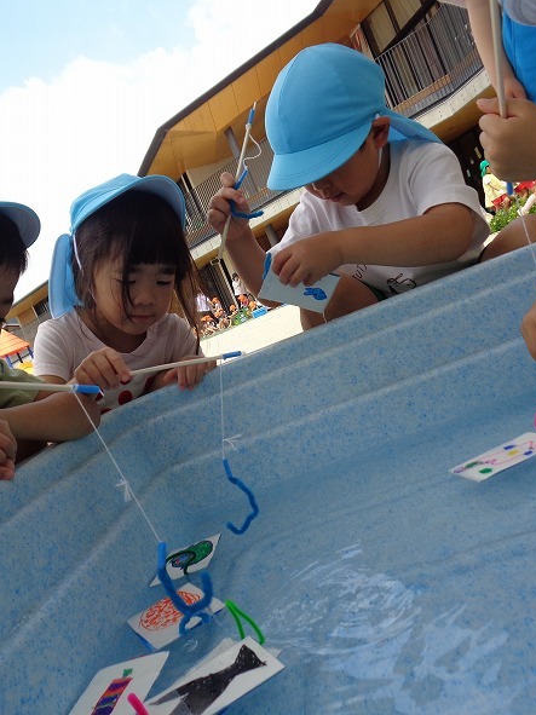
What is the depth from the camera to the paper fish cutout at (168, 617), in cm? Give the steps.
Edges: (144, 641), (215, 597)
Actual size parallel to the image plane ~ 10.4 cm
Apparent size = sqrt((215 - 144)**2 + (641 - 597)**2) = 84 px
Focal length ~ 670 px
Depth = focal length * actual size / apparent size = 670 * 10.4 / 84 = 83.0 cm
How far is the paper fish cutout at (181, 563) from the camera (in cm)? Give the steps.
Edges: (150, 586), (220, 534)
Actual size parallel to the image plane ~ 12.9 cm
Apparent size = sqrt((220 - 150)**2 + (586 - 534)**2) = 87 px
Depth = focal length * actual size / apparent size = 670 * 12.9 / 87 = 99.3 cm
